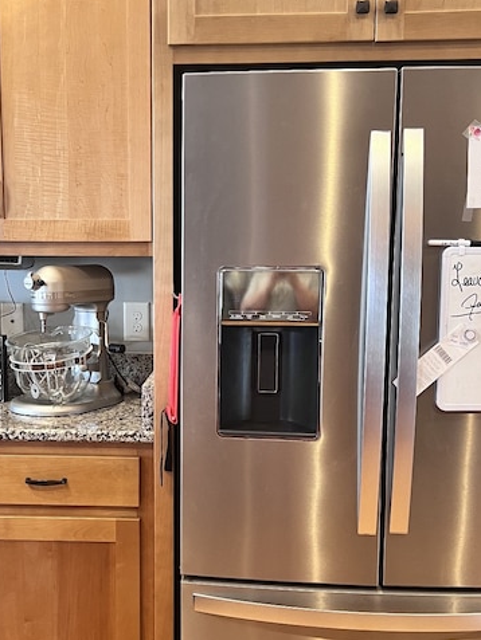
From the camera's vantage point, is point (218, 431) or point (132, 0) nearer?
point (218, 431)

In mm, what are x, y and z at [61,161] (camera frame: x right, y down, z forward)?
(-513, -453, 2398)

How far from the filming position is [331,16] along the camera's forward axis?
6.41ft

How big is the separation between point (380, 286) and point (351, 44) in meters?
0.57

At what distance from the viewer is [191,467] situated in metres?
1.96

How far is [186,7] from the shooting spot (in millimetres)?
1959

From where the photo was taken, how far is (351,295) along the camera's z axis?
1.89 meters

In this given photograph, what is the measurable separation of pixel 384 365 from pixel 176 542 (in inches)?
27.6

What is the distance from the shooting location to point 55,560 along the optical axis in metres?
2.20

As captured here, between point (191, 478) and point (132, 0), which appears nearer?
point (191, 478)

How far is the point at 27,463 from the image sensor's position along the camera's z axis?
86.0 inches

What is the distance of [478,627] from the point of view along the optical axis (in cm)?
192

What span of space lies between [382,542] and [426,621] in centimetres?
20

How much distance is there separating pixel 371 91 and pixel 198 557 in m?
1.13

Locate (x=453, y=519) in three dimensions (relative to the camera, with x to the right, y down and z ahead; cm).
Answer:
(48, 45, 194)

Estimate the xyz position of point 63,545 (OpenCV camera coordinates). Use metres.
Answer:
(-0.47, 0.60, 2.20)

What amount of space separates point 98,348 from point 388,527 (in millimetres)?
999

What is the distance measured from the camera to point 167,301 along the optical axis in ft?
6.72

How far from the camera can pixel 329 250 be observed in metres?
1.88

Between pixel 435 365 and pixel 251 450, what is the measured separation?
1.48 ft

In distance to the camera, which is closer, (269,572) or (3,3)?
(269,572)
